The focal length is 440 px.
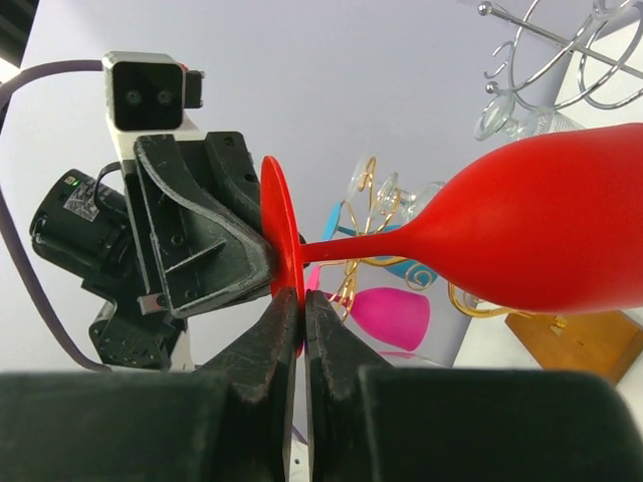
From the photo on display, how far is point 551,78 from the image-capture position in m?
0.847

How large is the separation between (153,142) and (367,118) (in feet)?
2.076

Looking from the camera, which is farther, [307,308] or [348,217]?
[348,217]

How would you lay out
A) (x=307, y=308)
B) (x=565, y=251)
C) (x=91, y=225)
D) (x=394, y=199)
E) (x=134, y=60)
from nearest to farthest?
(x=307, y=308), (x=565, y=251), (x=134, y=60), (x=91, y=225), (x=394, y=199)

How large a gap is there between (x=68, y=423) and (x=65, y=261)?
12.65 inches

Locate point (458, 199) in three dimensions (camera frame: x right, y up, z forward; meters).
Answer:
(0.053, 0.016, 0.170)

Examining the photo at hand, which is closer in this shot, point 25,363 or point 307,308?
point 307,308

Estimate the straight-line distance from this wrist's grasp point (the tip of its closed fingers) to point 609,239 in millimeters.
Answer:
109

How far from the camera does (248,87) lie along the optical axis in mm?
780

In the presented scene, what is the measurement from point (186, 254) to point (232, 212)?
4.4 cm

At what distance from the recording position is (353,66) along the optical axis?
798mm

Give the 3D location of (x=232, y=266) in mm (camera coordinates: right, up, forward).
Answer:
(-40, -12, 196)

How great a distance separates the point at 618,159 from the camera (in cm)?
15.9

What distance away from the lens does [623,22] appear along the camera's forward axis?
0.714 m

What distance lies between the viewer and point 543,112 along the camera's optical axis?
0.430 meters

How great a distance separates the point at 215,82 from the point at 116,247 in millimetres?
558

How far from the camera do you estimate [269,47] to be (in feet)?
2.549

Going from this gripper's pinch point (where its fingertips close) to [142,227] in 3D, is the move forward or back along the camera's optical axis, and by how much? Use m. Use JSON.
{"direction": "forward", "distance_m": 0.090}

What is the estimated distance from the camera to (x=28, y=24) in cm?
211.0

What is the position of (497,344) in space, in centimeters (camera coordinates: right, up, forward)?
(29.6, -17.5, 74.0)

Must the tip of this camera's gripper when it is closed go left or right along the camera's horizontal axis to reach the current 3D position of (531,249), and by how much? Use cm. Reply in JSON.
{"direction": "right", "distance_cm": 8.2}

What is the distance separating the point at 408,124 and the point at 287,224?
0.725 metres

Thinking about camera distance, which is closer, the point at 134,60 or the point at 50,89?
the point at 134,60

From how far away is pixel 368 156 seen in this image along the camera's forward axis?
81.8 centimetres

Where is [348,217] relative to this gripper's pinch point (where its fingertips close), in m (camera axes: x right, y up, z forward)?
(0.046, 0.053, 0.494)

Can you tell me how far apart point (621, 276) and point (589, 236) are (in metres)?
0.021

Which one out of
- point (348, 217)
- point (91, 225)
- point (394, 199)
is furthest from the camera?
point (348, 217)
